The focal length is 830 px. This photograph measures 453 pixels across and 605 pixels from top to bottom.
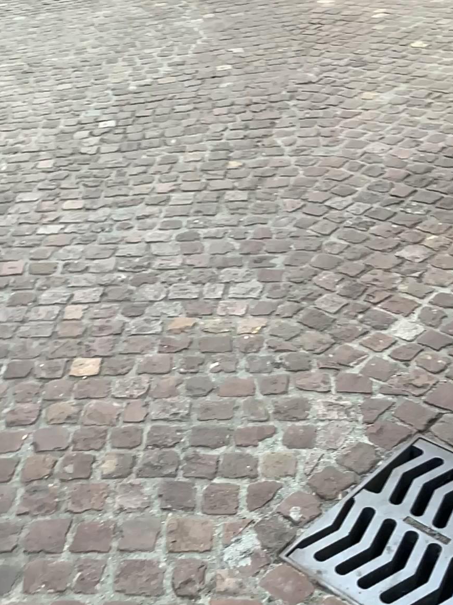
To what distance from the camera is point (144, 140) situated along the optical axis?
409 cm

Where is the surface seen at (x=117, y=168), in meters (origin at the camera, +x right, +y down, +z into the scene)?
(-0.50, -0.62, 3.82)

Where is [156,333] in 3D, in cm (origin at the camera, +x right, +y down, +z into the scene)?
(-22, 10, 261)

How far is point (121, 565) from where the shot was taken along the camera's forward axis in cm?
181

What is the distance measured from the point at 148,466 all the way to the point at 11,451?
0.38 m

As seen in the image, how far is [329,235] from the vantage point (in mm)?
3064

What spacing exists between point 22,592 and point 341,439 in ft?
2.82

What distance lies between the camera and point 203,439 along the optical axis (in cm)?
216

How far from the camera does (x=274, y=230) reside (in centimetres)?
313

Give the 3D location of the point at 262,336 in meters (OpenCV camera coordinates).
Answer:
(0.11, 0.10, 2.54)

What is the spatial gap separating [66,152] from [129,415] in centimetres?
215

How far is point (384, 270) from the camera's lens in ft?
9.23

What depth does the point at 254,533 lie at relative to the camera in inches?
73.8

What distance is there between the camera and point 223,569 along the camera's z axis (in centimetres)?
179

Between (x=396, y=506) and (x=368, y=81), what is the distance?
9.97ft

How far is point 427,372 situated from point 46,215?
1806 millimetres

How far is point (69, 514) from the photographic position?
77.0 inches
